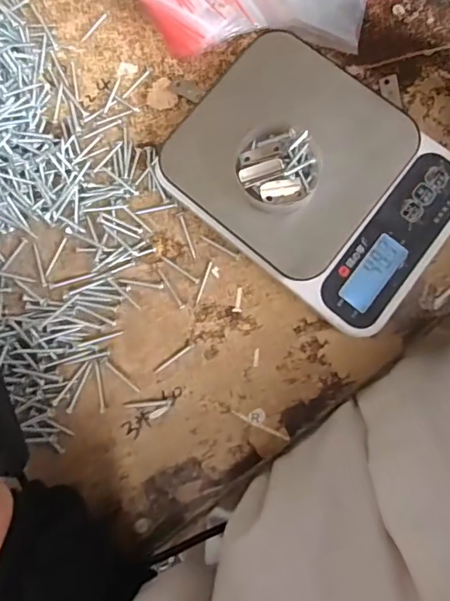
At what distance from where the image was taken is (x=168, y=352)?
36.6 cm

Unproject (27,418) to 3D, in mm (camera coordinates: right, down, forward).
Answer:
(-132, 73, 363)

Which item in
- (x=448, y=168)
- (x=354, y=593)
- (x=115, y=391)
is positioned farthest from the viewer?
(x=115, y=391)

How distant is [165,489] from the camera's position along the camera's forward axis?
363 mm

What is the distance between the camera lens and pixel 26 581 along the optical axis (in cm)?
28.5

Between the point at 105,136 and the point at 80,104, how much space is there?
0.035 meters

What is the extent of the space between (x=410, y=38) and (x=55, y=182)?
29.5cm

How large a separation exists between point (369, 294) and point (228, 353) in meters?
0.105

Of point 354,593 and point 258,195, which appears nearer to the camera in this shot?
point 354,593

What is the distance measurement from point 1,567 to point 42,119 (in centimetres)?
27.7

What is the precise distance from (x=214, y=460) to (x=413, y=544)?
0.153 meters

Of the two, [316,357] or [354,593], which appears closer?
[354,593]

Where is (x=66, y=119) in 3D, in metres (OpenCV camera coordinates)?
(-0.123, -0.140, 0.365)

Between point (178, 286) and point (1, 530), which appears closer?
point (1, 530)

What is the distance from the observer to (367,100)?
315 mm

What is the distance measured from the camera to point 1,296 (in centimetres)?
36.5

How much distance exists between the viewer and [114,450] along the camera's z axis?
14.39 inches

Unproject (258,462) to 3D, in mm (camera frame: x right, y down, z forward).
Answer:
(23, 101, 362)

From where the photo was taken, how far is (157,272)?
36.2 cm

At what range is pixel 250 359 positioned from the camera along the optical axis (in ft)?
1.179

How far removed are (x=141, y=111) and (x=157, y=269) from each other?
12.3 cm

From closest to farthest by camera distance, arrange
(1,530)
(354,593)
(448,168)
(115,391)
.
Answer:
1. (354,593)
2. (1,530)
3. (448,168)
4. (115,391)

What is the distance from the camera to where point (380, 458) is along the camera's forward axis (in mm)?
285
